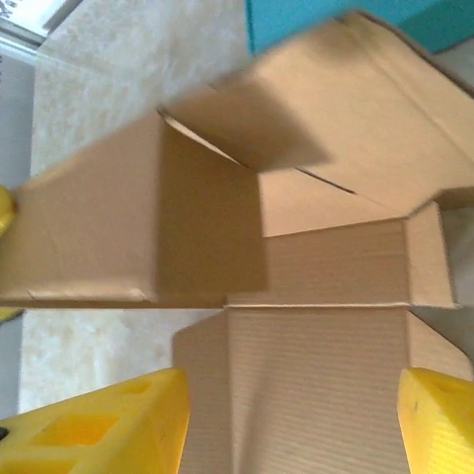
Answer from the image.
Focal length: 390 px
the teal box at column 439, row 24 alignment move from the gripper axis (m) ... right 0.073, up 0.086
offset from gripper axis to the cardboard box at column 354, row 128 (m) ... right 0.017, up 0.053
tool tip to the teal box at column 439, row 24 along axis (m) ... 0.147
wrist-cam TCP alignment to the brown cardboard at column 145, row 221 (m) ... left 0.038, up 0.034
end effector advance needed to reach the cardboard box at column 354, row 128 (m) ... 0.044
